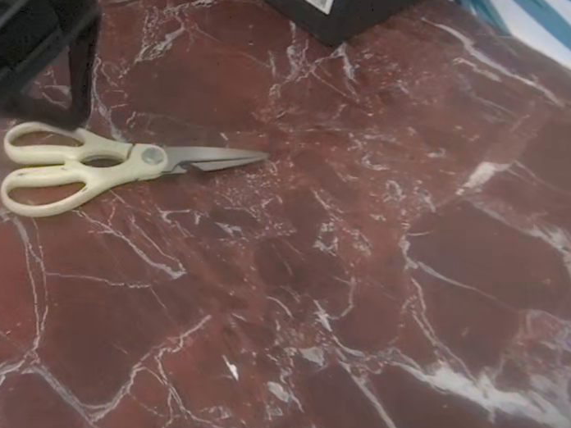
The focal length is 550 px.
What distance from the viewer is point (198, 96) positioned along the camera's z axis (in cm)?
45.8

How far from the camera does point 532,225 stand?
0.460 m

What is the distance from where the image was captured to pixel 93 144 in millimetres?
386

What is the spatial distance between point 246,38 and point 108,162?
0.190 meters

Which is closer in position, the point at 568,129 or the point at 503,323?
the point at 503,323

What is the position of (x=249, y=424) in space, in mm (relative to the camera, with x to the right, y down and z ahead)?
(-22, 106, 318)

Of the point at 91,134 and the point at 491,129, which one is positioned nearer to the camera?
the point at 91,134

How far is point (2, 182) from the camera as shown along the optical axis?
14.08 inches

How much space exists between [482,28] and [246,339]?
15.34 inches

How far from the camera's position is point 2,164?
0.368 meters

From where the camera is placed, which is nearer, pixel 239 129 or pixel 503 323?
pixel 503 323

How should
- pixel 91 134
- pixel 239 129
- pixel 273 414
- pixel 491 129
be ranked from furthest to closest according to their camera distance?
pixel 491 129 → pixel 239 129 → pixel 91 134 → pixel 273 414

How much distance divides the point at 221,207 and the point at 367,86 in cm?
18.3

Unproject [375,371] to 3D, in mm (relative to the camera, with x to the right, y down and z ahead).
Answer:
(45, 83, 361)

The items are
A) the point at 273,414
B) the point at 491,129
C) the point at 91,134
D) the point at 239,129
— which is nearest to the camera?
the point at 273,414

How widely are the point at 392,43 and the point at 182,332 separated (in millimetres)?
336

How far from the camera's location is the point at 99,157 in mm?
386

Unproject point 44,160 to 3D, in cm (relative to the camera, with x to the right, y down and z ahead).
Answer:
(-17.1, -3.7, 37.2)

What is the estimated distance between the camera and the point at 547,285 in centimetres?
43.1

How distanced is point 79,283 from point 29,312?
1.43 inches

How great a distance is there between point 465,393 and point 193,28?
338 mm

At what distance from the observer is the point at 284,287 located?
375mm

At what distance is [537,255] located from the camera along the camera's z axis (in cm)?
44.5
